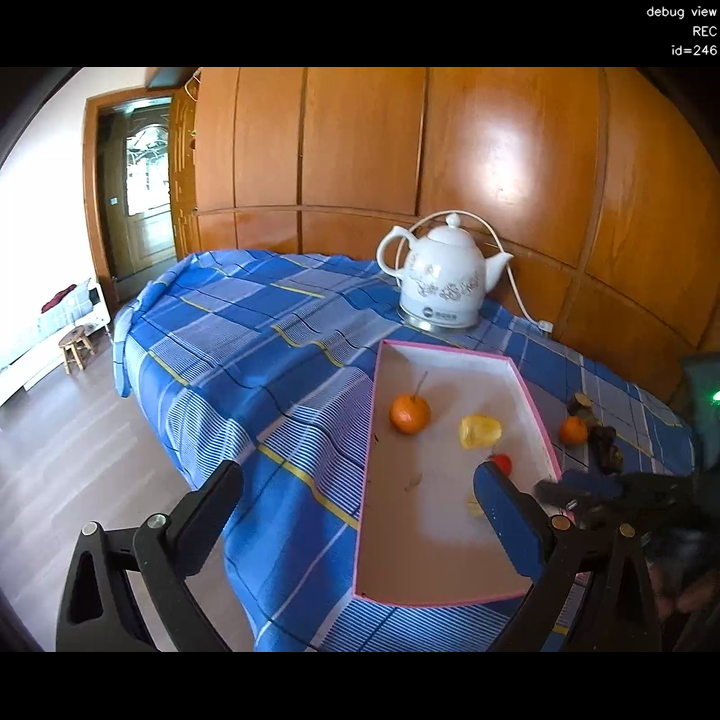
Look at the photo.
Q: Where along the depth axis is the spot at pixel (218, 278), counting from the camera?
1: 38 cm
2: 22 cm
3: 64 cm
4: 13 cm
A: 3
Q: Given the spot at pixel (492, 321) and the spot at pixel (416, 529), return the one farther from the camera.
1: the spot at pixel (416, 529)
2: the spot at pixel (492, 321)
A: 2
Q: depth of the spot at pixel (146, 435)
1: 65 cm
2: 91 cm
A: 2
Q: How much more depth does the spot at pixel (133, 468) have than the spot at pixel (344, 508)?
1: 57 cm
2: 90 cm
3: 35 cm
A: 1
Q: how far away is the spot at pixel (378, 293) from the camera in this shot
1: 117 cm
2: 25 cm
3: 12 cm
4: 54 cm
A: 4
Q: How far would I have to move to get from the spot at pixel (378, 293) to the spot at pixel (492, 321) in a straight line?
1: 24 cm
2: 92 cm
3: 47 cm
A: 1
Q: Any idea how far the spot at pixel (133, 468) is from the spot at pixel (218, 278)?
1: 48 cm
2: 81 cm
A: 2
